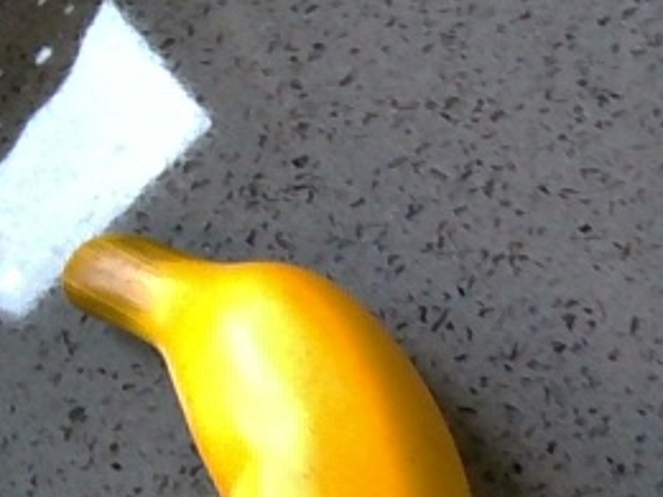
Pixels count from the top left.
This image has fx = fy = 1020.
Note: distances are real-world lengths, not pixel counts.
What's the spatial distance between the spot at pixel 600,169 and the spot at pixel 350,393?
My estimate is 69 mm.
What's the spatial distance between the spot at pixel 179,225 and the spot at pixel 587,411?
My estimate is 87 mm.
What's the spatial distance between the spot at pixel 521,319 and the spot at pixel 656,197?
My estimate is 33 mm.
